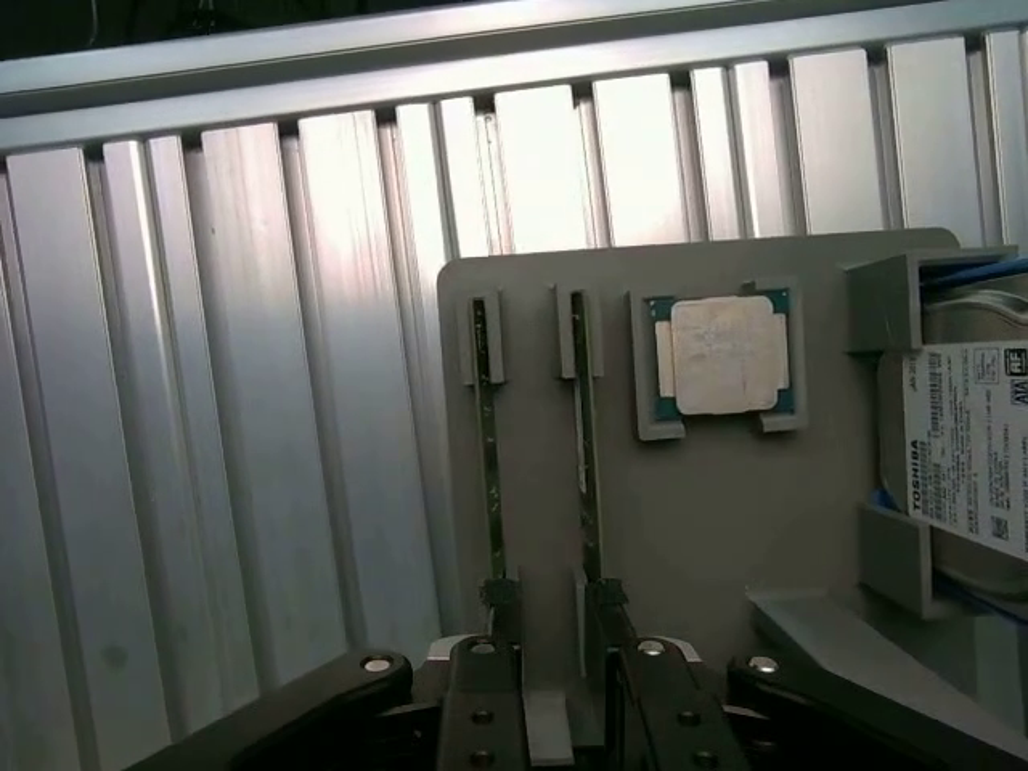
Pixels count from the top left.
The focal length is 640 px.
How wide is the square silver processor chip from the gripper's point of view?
4.2 centimeters
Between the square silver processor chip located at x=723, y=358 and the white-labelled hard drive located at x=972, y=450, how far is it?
8.2 centimeters
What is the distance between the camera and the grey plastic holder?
25.1 centimeters
